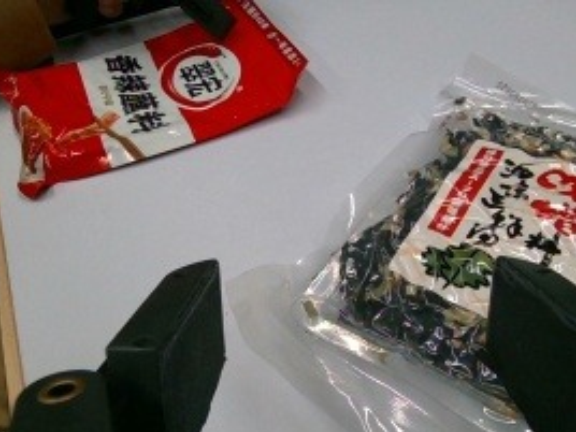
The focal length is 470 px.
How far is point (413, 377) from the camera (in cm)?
20.4
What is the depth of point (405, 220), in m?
0.245
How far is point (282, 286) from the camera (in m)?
0.244
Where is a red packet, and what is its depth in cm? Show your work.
Position in the image: (110, 110)
Endpoints: (19, 132), (295, 48)
Size in pixels = sqrt((295 - 19)^2 + (132 - 48)^2) = 288 px
True size: about 20.3 cm
Depth = focal length * true size / size in pixels = 470 * 20.3 / 288 = 33.1 cm
